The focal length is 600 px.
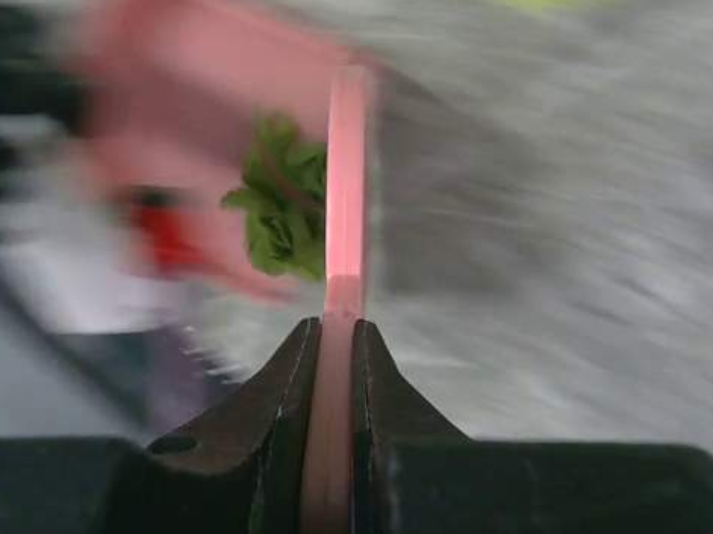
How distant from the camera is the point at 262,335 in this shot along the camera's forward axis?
354 mm

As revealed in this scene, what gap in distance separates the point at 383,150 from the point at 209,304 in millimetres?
156

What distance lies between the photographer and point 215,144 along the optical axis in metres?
0.312

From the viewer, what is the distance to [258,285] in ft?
1.104

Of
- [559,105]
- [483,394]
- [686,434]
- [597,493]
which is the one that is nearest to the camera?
[597,493]

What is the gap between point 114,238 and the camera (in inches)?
7.81

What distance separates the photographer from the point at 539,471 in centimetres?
3.2

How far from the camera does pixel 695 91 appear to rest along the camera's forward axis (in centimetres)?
21.2

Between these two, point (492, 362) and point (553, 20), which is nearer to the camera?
point (553, 20)

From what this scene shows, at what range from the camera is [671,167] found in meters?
0.225

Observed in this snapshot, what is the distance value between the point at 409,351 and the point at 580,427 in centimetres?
9.2

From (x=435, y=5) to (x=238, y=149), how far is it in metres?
0.124

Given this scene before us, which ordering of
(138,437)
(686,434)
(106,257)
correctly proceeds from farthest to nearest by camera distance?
(138,437)
(686,434)
(106,257)

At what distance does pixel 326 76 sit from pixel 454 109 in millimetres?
62

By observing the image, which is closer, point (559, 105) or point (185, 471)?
point (185, 471)

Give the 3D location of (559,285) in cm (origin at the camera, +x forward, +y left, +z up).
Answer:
(26.4, -9.0, -0.8)

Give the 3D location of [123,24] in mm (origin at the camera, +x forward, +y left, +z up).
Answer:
(302, 120, 124)

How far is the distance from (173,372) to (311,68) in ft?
0.759

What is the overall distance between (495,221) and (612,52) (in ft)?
0.270

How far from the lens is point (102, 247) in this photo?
20.2cm

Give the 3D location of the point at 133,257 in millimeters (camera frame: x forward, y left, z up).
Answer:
(199, 75, 3)

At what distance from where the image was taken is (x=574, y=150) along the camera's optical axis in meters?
0.237

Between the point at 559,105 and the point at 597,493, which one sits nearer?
the point at 597,493
